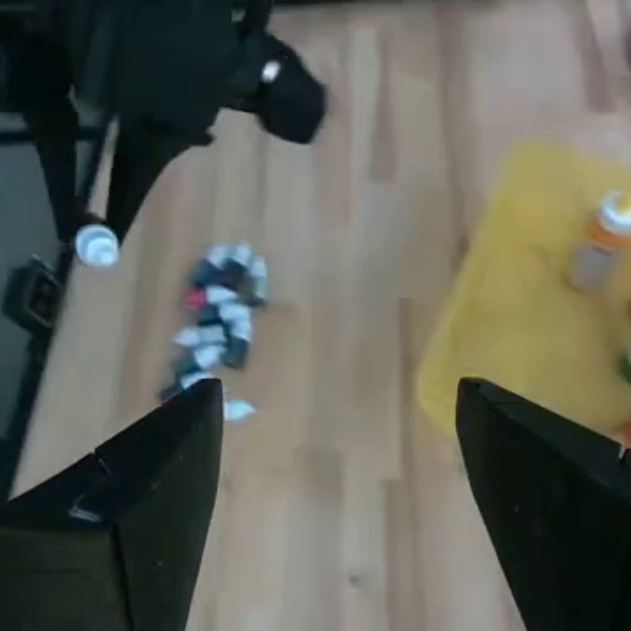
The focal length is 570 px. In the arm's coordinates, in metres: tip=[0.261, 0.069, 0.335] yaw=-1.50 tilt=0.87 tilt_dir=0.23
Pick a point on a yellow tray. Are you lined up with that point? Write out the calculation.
Yellow tray: pixel (537, 335)
Where the gripper would land if lowered straight down: (401, 562)
Gap right in the image ≈ 0.125 m
Gap up in the image ≈ 0.172 m
Image right, in the arm's axes = (cos(yaw), sin(yaw)) = (cos(-1.50), sin(-1.50)) = (0.071, -0.997)
Image up, in the arm's axes = (-sin(yaw), cos(yaw)) = (0.997, 0.071)
Move = gap right × image right + gap up × image up = 0.125 × (0.071, -0.997) + 0.172 × (0.997, 0.071) = (0.180, -0.112) m
New position = tip + move = (0.261, 0.069) + (0.180, -0.112) = (0.441, -0.043) m
Length of the move = √(0.180² + (-0.112)²) = 0.212 m
Lined up (within 0.02 m)? 0.212 ≥ 0.02, so no
